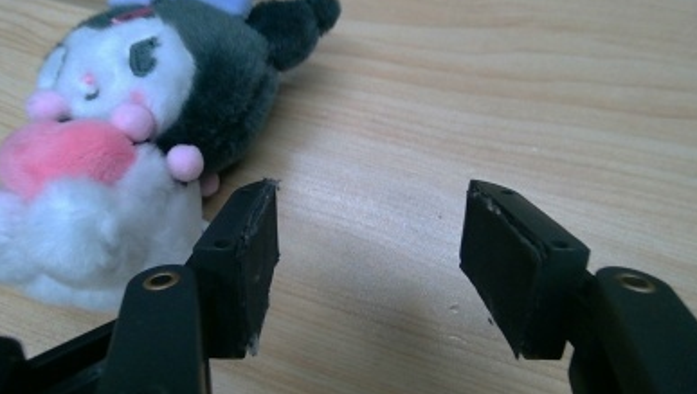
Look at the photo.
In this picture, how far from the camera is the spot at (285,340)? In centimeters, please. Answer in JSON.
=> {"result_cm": 11.9}
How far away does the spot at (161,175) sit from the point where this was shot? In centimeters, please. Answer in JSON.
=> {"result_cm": 10.0}
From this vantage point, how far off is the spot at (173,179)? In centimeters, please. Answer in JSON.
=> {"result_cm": 10.5}
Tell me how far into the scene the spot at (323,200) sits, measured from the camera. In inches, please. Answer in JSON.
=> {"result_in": 5.5}
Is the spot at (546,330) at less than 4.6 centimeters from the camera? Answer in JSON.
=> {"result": false}
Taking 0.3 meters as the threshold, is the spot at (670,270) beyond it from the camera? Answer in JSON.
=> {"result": false}
